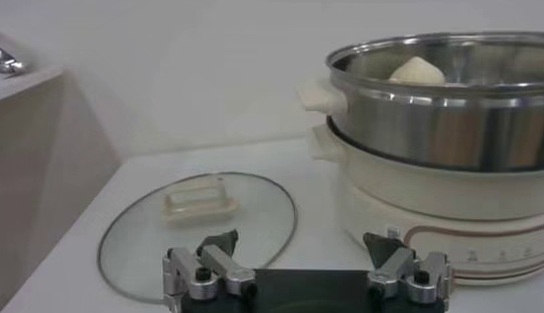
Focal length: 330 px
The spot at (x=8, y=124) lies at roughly 28.0 inches from the camera.
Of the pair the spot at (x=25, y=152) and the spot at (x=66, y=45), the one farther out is the spot at (x=25, y=152).
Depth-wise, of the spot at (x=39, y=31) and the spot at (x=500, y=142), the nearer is the spot at (x=500, y=142).
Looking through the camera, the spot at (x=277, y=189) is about 21.5 inches away.
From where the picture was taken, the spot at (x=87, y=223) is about 21.0 inches away.
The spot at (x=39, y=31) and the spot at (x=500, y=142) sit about 29.4 inches from each other.
